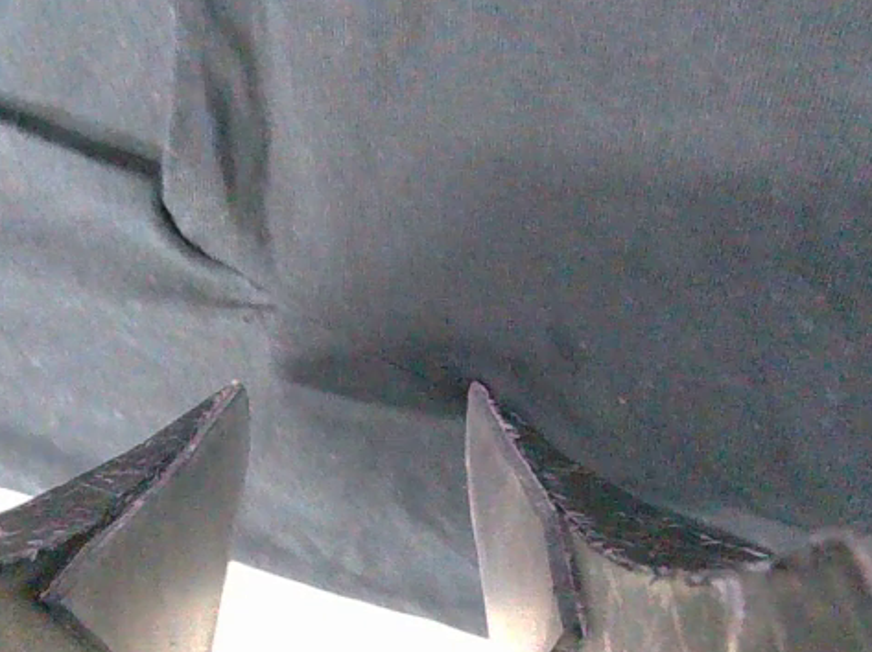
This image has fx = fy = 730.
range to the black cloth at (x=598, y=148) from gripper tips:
7 centimetres
